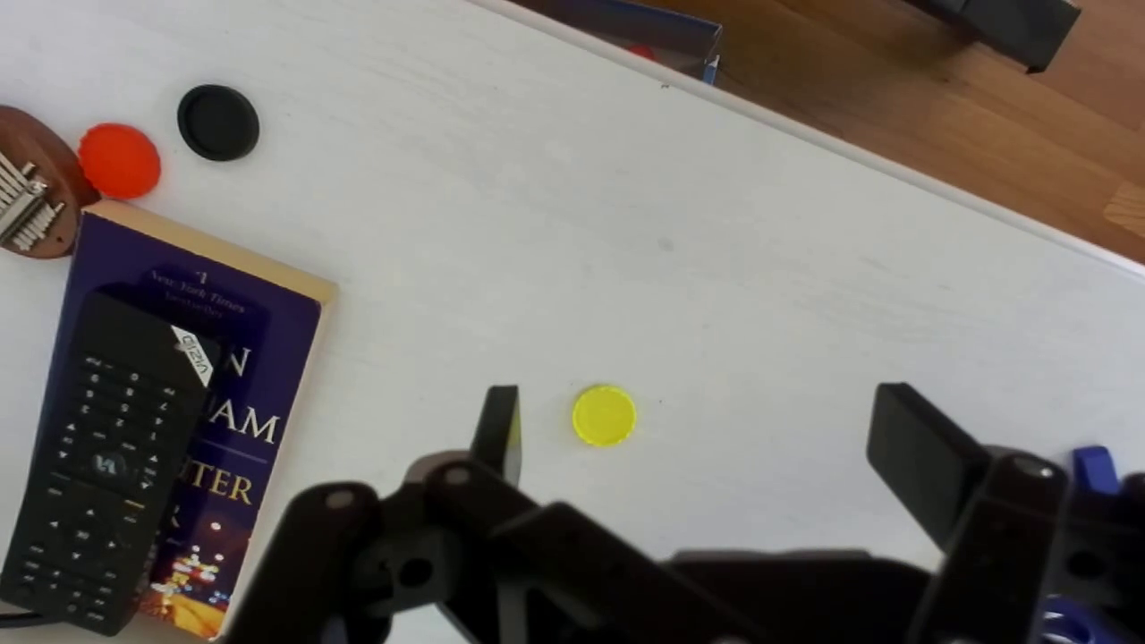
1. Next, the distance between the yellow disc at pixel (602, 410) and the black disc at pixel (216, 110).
8.6 in
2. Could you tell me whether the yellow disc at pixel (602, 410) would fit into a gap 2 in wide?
yes
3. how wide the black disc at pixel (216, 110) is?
1.3 in
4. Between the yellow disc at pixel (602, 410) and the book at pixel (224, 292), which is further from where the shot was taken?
the yellow disc
